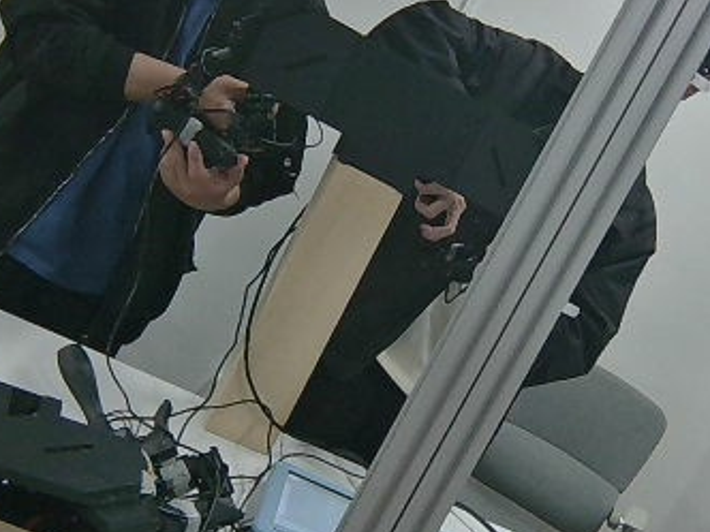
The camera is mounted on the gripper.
Prompt: Relative to the camera, is the surface at [159, 479] farther off than the surface at [165, 394]?
Response: nope

Prompt: The surface at [240, 451] and the surface at [593, 69]: which one is nearer to the camera?
Response: surface at [593, 69]

Prompt: At what distance from the camera does the surface at [283, 289] appear in metres? Round it. Just the number.
Response: 1.3

